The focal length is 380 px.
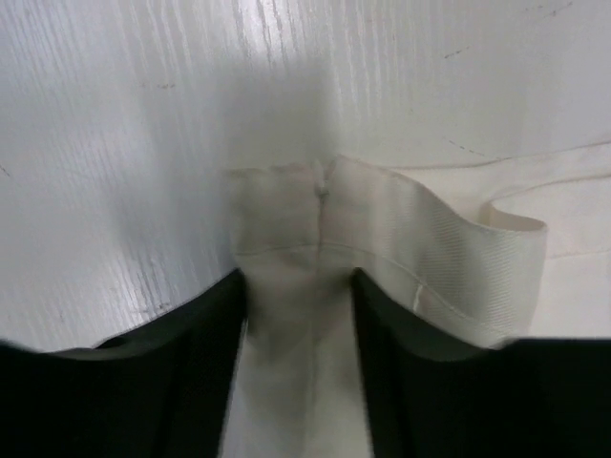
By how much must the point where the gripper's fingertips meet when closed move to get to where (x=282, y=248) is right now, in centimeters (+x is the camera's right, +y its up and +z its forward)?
(-0.6, 1.1, -1.0)

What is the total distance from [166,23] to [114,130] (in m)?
0.039

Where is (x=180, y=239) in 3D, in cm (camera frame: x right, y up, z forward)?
(-5.0, -0.5, 14.1)

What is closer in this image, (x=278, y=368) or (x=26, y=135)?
(x=26, y=135)

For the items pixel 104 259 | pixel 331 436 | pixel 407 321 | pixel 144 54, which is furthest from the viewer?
pixel 331 436

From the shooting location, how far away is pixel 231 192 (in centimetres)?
13.8

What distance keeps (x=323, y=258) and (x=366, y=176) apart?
3.4cm

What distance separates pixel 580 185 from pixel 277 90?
0.132 metres

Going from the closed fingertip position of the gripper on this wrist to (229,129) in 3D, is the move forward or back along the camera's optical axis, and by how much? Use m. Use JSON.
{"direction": "back", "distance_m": 0.018}

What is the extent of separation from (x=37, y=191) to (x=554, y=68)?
192mm

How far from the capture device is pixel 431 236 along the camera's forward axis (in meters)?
0.136

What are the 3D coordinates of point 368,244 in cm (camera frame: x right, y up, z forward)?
(2.1, -0.7, 14.1)

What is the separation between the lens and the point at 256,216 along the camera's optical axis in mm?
136

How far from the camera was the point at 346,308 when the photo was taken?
149mm

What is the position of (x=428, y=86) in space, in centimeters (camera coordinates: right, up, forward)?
(4.1, 5.1, 13.5)

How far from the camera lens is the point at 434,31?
0.424 feet

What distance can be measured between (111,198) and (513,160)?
6.07 inches

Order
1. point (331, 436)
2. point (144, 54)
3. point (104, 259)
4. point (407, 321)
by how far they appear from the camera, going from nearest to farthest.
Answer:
point (407, 321)
point (144, 54)
point (104, 259)
point (331, 436)

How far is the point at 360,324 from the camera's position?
12.1cm

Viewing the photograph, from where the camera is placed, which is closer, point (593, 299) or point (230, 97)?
point (230, 97)

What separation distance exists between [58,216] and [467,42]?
15.8 centimetres

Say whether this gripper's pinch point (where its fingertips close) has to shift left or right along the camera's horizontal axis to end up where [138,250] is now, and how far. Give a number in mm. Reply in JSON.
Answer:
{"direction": "left", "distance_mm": 60}

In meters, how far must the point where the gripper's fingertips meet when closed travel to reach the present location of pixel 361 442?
0.084

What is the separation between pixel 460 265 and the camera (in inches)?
5.09

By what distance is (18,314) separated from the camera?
14.2 cm

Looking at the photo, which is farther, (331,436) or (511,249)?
(331,436)

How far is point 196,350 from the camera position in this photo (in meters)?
0.084
